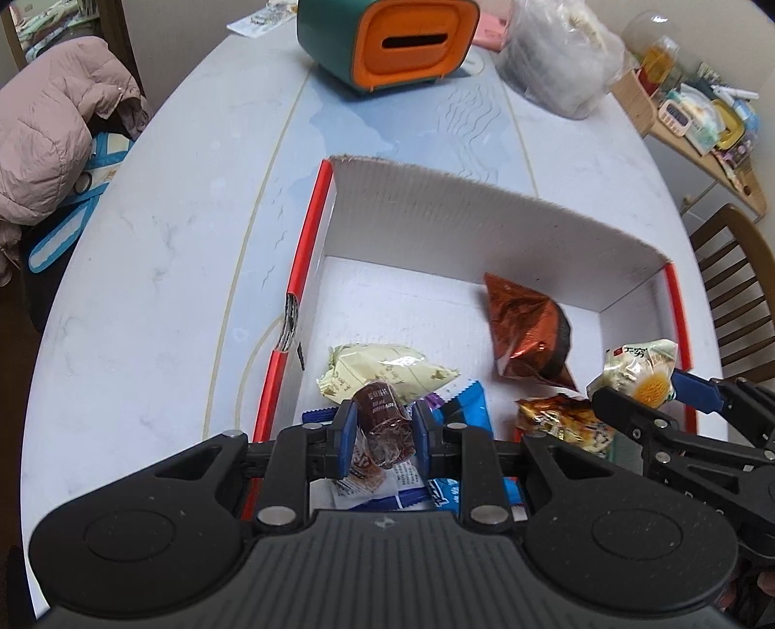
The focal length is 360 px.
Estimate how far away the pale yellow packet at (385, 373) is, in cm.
20.8
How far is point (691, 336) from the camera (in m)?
0.339
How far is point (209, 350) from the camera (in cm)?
25.0
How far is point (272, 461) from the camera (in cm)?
8.0
